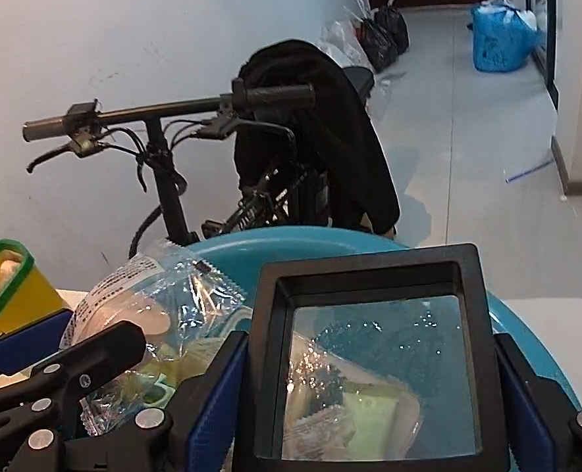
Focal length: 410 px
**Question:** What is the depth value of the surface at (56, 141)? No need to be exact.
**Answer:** 33 in.

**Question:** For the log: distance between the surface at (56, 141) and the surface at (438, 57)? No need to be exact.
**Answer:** 92 in.

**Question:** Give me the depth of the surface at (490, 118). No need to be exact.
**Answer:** 67 in.

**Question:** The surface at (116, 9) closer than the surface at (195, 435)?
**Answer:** Nope.

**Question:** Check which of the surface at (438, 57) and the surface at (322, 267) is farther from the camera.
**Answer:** The surface at (438, 57).

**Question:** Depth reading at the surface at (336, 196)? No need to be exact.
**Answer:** 45 in.

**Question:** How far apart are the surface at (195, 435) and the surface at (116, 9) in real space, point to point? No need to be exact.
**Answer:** 48 in.

